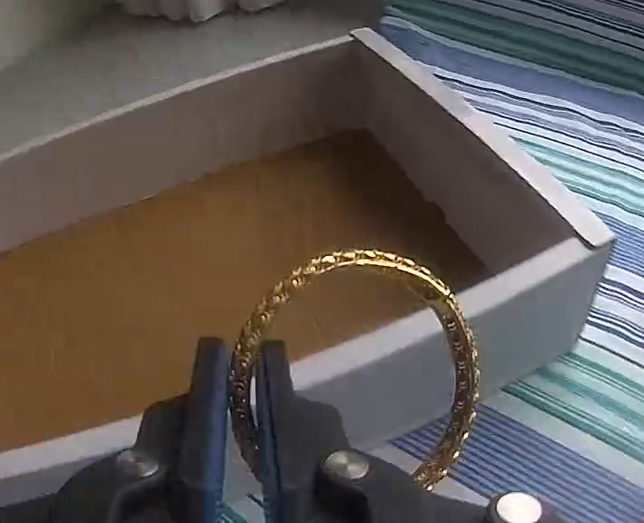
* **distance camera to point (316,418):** 9.8 cm
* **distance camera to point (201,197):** 45.7 cm
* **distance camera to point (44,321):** 37.5 cm
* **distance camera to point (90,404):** 31.9 cm
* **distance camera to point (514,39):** 56.7 cm
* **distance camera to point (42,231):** 44.8 cm
